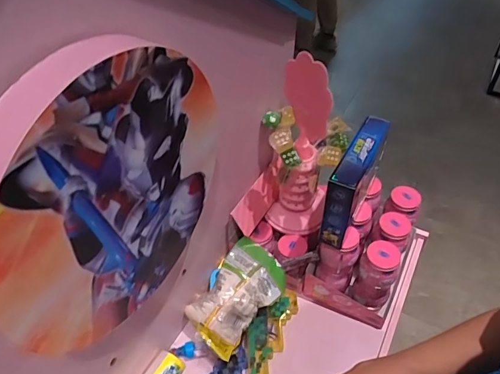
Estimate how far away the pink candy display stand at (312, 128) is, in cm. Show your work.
Edge pixels: (311, 55), (288, 234)
Physical span ≈ 31.1 cm
Span in the image = √((311 - 288)² + (234 - 55)²) = 180 px
Focal length ≈ 420 px
Depth = focal length × physical span / span in the image = 420 × 31.1 / 180 = 72.6 cm
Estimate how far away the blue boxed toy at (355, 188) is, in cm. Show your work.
Edge pixels: (379, 117), (320, 241)
Physical span ≈ 21.8 cm
Span in the image = √((379 - 320)² + (241 - 117)²) = 137 px
Depth = focal length × physical span / span in the image = 420 × 21.8 / 137 = 66.8 cm
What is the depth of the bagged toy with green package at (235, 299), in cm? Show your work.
Edge pixels: (272, 255), (203, 340)
Physical span ≈ 18.6 cm
Span in the image = √((272 - 203)² + (340 - 255)²) = 109 px
Depth = focal length × physical span / span in the image = 420 × 18.6 / 109 = 71.7 cm
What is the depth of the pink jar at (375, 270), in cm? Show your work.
Edge pixels: (390, 242), (363, 305)
Physical span ≈ 11.6 cm
Span in the image = √((390 - 363)² + (305 - 242)²) = 69 px
Depth = focal length × physical span / span in the image = 420 × 11.6 / 69 = 70.6 cm
